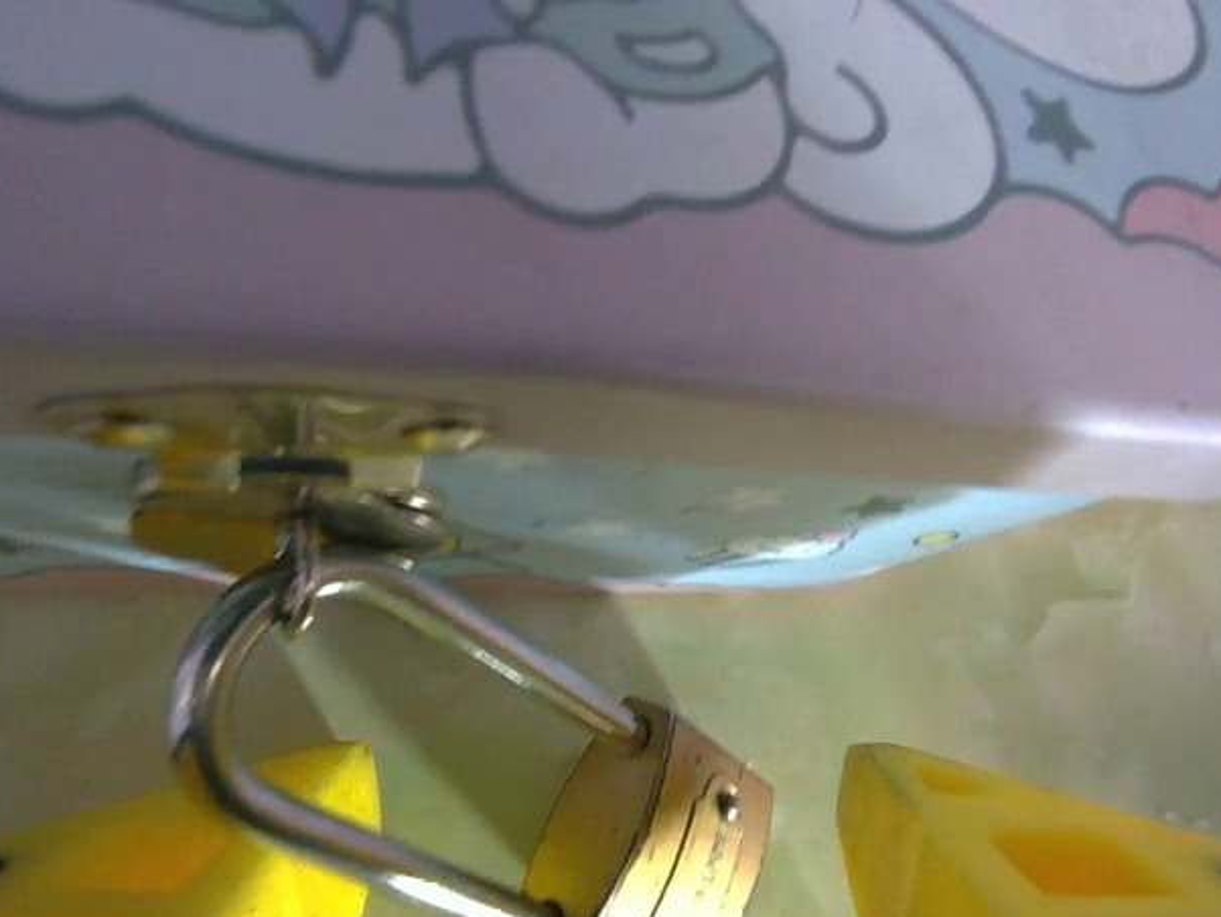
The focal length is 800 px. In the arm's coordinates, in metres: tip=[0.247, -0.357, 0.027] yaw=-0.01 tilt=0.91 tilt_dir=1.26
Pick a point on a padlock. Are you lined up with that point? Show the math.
Padlock: at (645, 863)
Spot straight below the gripper: (607, 735)
Gap right in the image ≈ 0.000 m
Gap up in the image ≈ -0.013 m
Image right, in the arm's axes = (cos(yaw), sin(yaw)) = (cos(-0.01), sin(-0.01)) = (1.000, -0.010)
Image up, in the arm's axes = (-sin(yaw), cos(yaw)) = (0.010, 1.000)
Move = gap right * image right + gap up * image up = 0.000 * (1.000, -0.010) + (-0.013) * (0.010, 1.000) = (0.000, -0.013) m
Goal = tip + move = (0.247, -0.357) + (0.000, -0.013) = (0.247, -0.370) m
Length of the move = sqrt(0.000^2 + (-0.013)^2) = 0.013 m
Lined up (within 0.02 m)? 0.013 < 0.02, so yes
